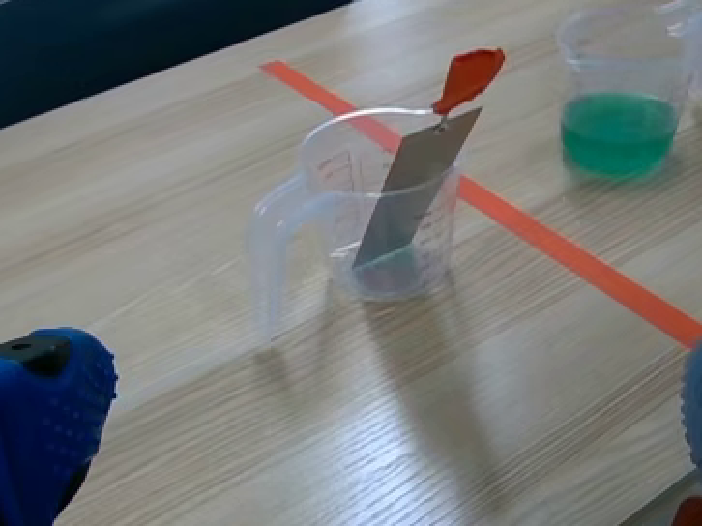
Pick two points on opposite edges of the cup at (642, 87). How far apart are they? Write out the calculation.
Actual size ≈ 11.2 cm
Opposite edges: (640, 6), (646, 172)
Size in pixels = √((646 - 640)² + (172 - 6)²) = 166 px
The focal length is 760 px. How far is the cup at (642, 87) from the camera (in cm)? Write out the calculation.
Depth = focal length × actual size / size in pixels = 760 × 11.2 / 166 = 51.3 cm
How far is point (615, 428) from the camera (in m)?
0.366
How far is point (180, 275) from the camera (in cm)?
49.0
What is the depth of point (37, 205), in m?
0.571
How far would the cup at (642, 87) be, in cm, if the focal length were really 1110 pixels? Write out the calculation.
Depth = focal length × actual size / size in pixels = 1110 × 11.2 / 166 = 74.9 cm
